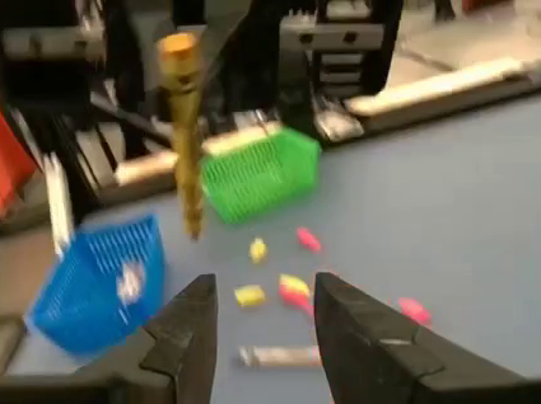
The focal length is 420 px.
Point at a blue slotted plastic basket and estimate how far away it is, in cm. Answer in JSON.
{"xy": [79, 313], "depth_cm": 35.5}
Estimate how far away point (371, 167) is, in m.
0.542
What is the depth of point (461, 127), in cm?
56.3
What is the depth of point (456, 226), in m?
0.394
